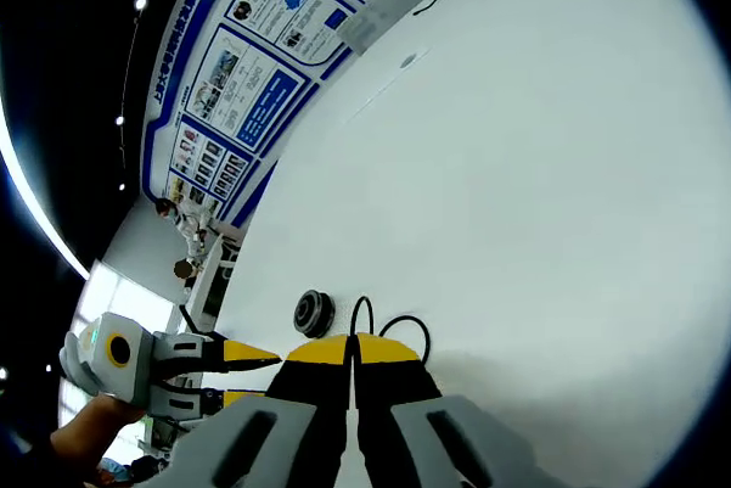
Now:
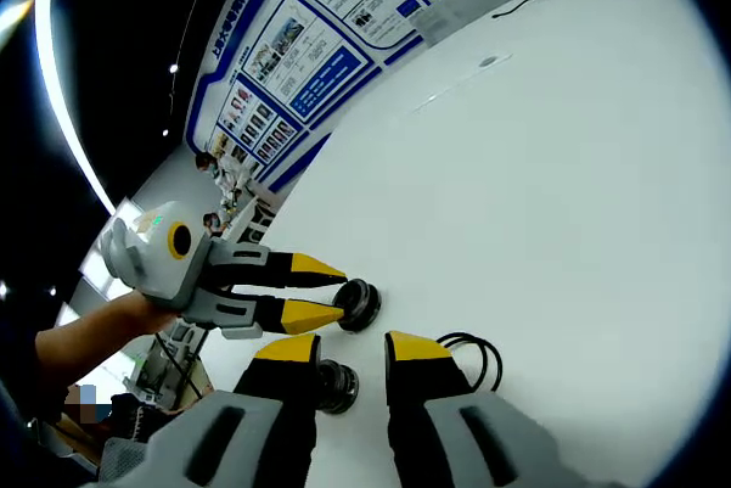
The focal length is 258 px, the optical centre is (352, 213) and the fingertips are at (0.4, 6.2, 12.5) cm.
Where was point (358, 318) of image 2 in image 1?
[315, 326]
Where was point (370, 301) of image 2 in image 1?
[324, 307]
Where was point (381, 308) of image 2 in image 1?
[335, 312]
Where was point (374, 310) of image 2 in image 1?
[329, 315]
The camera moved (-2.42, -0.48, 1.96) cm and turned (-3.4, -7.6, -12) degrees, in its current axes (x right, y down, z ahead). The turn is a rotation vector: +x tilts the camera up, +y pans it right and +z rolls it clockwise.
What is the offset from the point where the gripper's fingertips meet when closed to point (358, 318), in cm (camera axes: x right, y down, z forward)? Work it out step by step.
In image 1: (315, 326)
Lens distortion: too large to triangulate
Depth ≈ 18.8 cm
Right of the camera ≈ 0.4 cm
Down from the camera ≈ 8.1 cm
Offset = (right, down, depth) - fingertips = (0.4, 8.1, 18.8) - (0.4, 6.2, 12.5) = (0.0, 1.9, 6.3) cm
Would closing now pinch that exact spot? no
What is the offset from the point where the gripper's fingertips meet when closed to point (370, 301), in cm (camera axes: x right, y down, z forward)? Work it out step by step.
In image 1: (324, 307)
Lens distortion: too large to triangulate
Depth ≈ 19.3 cm
Right of the camera ≈ 1.4 cm
Down from the camera ≈ 6.9 cm
Offset = (right, down, depth) - fingertips = (1.4, 6.9, 19.3) - (0.4, 6.2, 12.5) = (1.0, 0.7, 6.8) cm
Would closing now pinch that exact spot? no
